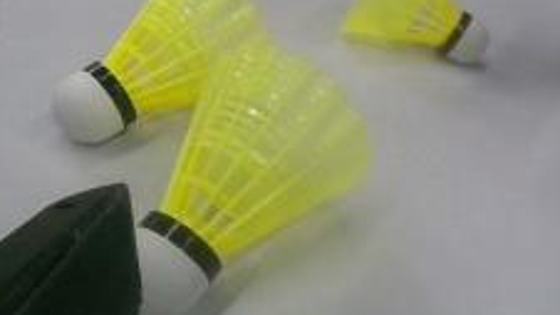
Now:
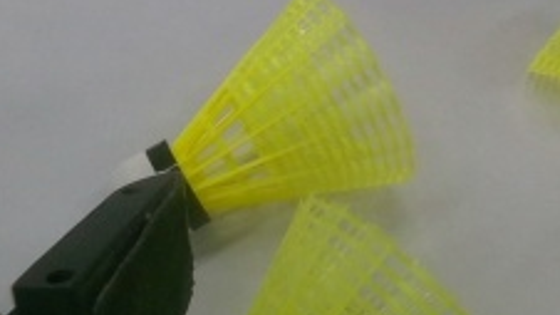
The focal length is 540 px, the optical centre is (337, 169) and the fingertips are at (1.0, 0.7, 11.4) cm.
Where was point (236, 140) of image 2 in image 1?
[153, 52]
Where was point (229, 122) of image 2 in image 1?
[144, 43]
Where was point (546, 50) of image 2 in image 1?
[349, 14]
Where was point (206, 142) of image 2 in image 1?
[130, 57]
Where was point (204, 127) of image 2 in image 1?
[125, 49]
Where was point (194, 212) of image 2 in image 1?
[126, 107]
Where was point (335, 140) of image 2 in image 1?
[223, 46]
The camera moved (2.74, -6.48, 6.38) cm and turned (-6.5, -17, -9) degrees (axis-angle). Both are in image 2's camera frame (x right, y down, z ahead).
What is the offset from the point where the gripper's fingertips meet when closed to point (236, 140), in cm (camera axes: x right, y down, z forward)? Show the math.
In image 1: (153, 52)
Lens distortion: small
With the camera's turn undone = (153, 52) rotated by (6.5, 17, 9) degrees = (341, -21)
Disparity in y = -21 - 140 = -161 px
Pixels from centre = -21 - 169 = -190 px
Depth = (focal length × move down - pixels from centre × move ahead) / disparity = (540 × (-6.48) - (-190) × 6.38) / (-161) = (-3499.2 - (-1212.2)) / (-161) = -2287 / (-161) = 14.2 cm
Right of the camera = (x - centre x) × depth / focal length = (236 - 337) × 14.2 / 540 = -2.7 cm
Down from the camera = (y - centre y) × depth / focal length = (140 - 169) × 14.2 / 540 = -0.8 cm
Offset = (right, down, depth) - fingertips = (-2.7, -0.8, 14.2) - (1.0, 0.7, 11.4) = (-3.7, -1.5, 2.8) cm
Between the fingers? no
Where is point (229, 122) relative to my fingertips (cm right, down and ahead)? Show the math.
In image 1: (144, 43)
Lens distortion: small
With the camera's turn undone = (144, 43) rotated by (6.5, 17, 9) degrees = (334, -31)
Disparity in y = -31 - 122 = -153 px
Pixels from centre = -31 - 169 = -200 px
Depth = (focal length × move down - pixels from centre × move ahead) / disparity = (540 × (-6.48) - (-200) × 6.38) / (-153) = (-3499.2 - (-1276)) / (-153) = -2223.2 / (-153) = 14.5 cm
Right of the camera = (x - centre x) × depth / focal length = (229 - 337) × 14.5 / 540 = -2.9 cm
Down from the camera = (y - centre y) × depth / focal length = (122 - 169) × 14.5 / 540 = -1.3 cm
Offset = (right, down, depth) - fingertips = (-2.9, -1.3, 14.5) - (1.0, 0.7, 11.4) = (-3.9, -2.0, 3.1) cm
Between the fingers? no
